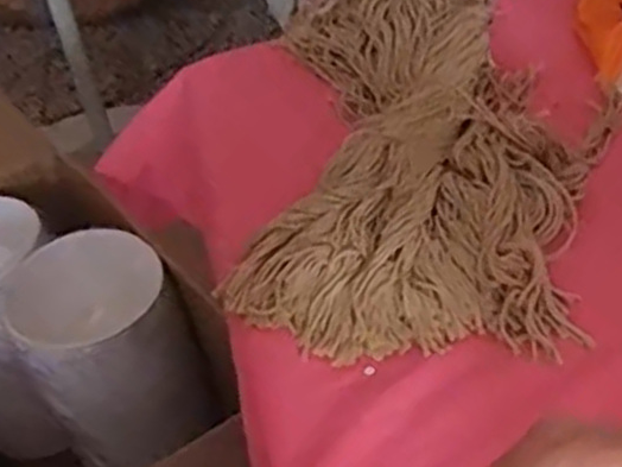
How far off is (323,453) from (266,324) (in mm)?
85

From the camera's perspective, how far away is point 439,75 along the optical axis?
21.39 inches

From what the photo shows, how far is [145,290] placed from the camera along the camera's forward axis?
0.937m

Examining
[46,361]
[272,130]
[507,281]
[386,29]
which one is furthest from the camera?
[46,361]

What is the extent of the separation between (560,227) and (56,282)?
2.058 ft

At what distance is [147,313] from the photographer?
3.078 feet

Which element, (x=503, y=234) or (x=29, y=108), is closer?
(x=503, y=234)

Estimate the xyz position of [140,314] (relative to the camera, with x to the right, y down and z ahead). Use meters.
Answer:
(-0.173, 0.084, 0.935)

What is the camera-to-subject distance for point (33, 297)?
3.104 ft

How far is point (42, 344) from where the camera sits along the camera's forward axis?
914 mm

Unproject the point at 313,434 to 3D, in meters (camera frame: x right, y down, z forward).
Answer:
(0.002, 0.096, 0.424)

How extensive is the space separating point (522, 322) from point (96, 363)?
0.591 meters

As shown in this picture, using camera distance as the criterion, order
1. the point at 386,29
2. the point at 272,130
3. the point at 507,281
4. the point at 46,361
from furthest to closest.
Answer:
the point at 46,361 → the point at 272,130 → the point at 386,29 → the point at 507,281

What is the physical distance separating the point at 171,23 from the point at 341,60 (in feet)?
5.180

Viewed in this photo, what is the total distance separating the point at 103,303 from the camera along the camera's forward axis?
0.940 metres

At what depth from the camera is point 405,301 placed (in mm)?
453

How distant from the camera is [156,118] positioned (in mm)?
672

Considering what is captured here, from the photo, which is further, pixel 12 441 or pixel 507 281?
pixel 12 441

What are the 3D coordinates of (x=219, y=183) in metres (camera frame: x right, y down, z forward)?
(-0.069, -0.038, 0.688)

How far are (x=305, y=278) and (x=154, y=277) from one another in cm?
49.0

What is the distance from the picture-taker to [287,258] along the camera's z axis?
48.3cm

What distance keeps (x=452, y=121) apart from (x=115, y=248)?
21.47 inches

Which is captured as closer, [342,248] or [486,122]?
[342,248]
